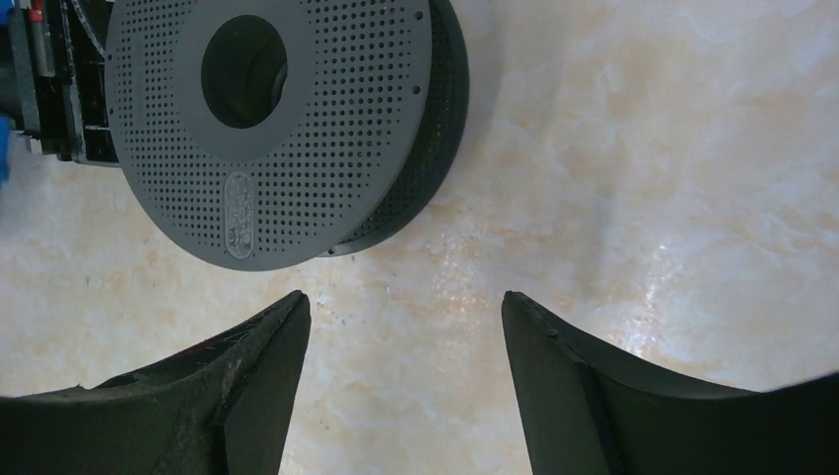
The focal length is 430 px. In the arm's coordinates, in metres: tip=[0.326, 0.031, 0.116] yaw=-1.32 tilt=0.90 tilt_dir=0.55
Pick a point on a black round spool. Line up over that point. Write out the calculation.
Black round spool: pixel (266, 182)
Going straight down, the gripper lands at: (474, 271)
Error right in the image: about -0.088 m
Error up in the image: about 0.047 m
Image right, in the arm's axes = (cos(yaw), sin(yaw)) = (cos(-1.32), sin(-1.32)) = (0.248, -0.969)
Image up, in the arm's axes = (-sin(yaw), cos(yaw)) = (0.969, 0.248)
Move = error right * image right + error up * image up = -0.088 * (0.248, -0.969) + 0.047 * (0.969, 0.248) = (0.024, 0.097) m
New position = tip + move = (0.326, 0.031) + (0.024, 0.097) = (0.350, 0.128) m
Distance to move = sqrt(0.024^2 + 0.097^2) = 0.100 m
Lined up to begin with (within 0.02 m)? 0.100 >= 0.02, so no
